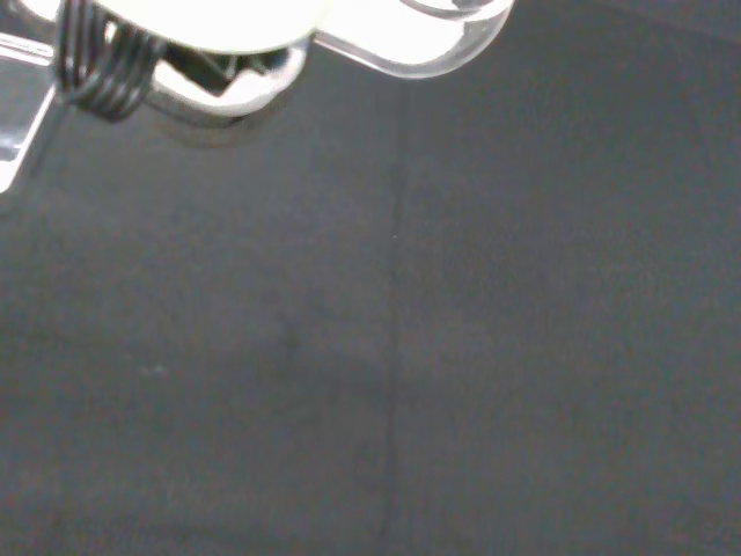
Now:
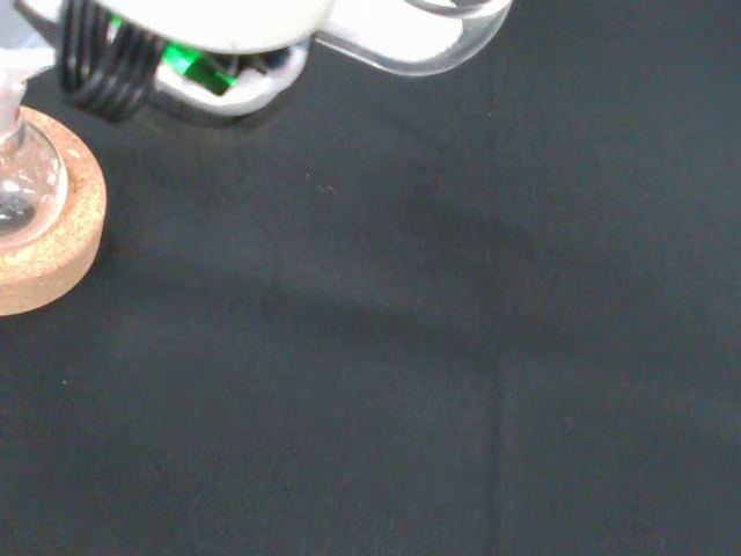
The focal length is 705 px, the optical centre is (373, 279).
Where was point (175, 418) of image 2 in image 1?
out of view
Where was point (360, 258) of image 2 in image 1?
[186, 471]
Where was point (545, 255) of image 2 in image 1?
[464, 423]
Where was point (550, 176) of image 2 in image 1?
[474, 313]
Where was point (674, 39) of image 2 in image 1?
[648, 114]
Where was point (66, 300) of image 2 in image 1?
out of view
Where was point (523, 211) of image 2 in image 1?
[434, 365]
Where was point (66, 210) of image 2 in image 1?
out of view
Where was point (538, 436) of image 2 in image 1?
out of view
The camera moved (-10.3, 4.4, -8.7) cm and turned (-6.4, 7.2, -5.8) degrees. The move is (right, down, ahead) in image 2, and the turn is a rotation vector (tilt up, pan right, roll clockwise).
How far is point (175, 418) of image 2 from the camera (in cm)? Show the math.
Same point in image 1: out of view, so can't triangulate
Depth ≈ 28.0 cm
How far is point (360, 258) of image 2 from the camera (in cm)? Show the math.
Same point in image 1: (186, 471)
Lens distortion: small
Without the rotation = (186, 471) rotated by (6.4, -7.2, 5.8) degrees = (78, 370)
Disparity in x = 78 − 360 = -282 px
Pixels from centre = 78 − 373 = -295 px
Depth = (focal length × move right − pixels from centre × move ahead) / disparity = (705 × (-10.3) − (-295) × (-8.7)) / (-282) = (-7261.5 − 2566.5) / (-282) = -9828 / (-282) = 34.9 cm
